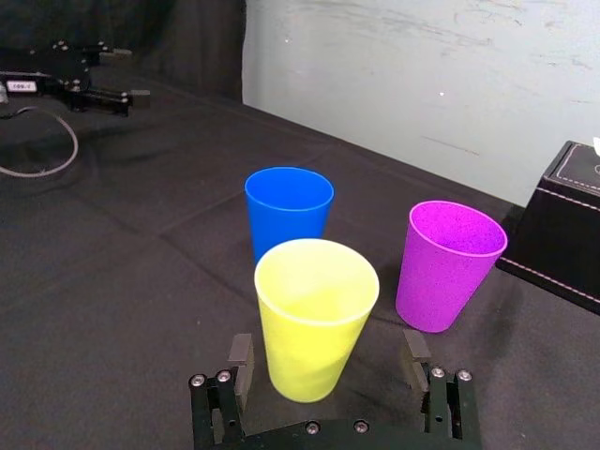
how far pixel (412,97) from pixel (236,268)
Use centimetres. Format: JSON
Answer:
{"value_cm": 58.5}
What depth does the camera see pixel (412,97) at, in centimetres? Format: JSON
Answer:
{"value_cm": 73.3}
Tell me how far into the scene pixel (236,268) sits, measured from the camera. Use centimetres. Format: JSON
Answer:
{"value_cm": 30.8}
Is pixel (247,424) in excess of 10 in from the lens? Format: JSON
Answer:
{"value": false}
